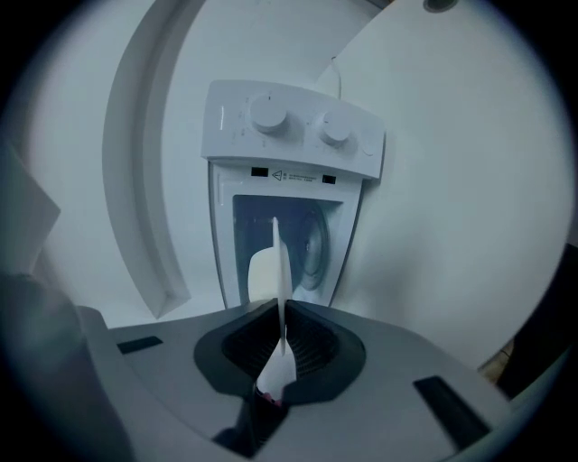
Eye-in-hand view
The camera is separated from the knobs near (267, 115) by 116 millimeters.
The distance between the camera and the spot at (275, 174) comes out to 176 millimeters.
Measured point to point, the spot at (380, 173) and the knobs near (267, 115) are 202 millimeters apart.
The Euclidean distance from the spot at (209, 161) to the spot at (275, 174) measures 88 millimeters.
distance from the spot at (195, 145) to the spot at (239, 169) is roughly 403 millimeters
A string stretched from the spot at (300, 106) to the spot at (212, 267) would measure 651 millimeters.
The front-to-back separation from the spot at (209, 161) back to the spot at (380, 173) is 58 millimeters.
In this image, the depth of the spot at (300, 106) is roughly 123 millimeters.
